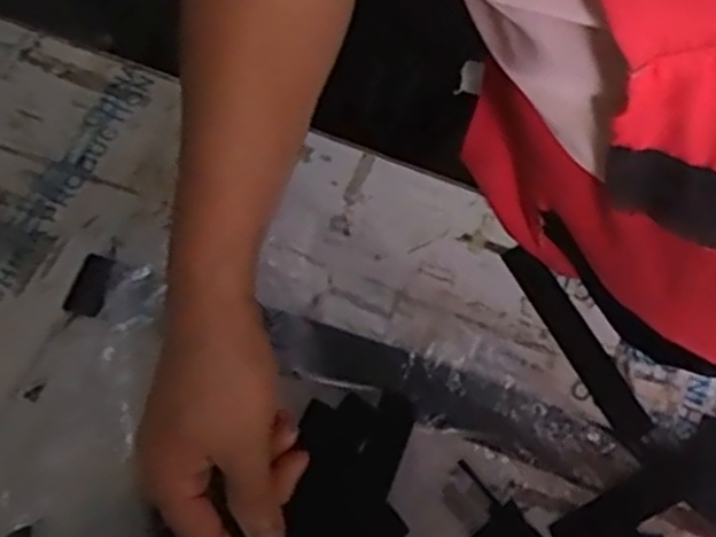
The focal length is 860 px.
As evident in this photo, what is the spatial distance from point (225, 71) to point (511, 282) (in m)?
0.238

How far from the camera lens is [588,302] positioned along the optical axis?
21.67 inches

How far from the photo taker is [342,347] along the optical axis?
0.565 meters

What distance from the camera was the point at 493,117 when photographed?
0.489m

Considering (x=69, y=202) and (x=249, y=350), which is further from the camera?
(x=69, y=202)

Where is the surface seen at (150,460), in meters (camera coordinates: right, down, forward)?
(-0.088, 0.085, 0.431)

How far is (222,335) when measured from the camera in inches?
16.93

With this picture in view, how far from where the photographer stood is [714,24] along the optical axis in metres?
0.188

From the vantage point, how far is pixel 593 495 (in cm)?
50.4

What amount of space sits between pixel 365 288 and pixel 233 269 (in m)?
0.164

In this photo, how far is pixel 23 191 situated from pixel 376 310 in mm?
255

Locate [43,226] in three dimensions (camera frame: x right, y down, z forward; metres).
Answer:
(-0.200, -0.031, 0.627)

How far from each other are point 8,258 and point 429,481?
1.029 ft

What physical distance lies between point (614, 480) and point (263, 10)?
331 millimetres

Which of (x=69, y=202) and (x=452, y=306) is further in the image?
(x=69, y=202)

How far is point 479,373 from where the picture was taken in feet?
1.783

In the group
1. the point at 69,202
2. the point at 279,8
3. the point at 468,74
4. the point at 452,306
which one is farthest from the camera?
the point at 69,202

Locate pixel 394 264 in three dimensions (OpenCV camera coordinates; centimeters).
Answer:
(2.8, -0.4, 58.4)

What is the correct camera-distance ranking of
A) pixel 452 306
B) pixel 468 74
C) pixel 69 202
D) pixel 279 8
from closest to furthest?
pixel 279 8
pixel 468 74
pixel 452 306
pixel 69 202

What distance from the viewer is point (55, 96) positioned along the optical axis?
65.4cm

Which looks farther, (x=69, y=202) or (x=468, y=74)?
(x=69, y=202)

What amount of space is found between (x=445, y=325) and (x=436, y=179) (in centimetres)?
10.5

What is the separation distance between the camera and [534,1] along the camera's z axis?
0.218m
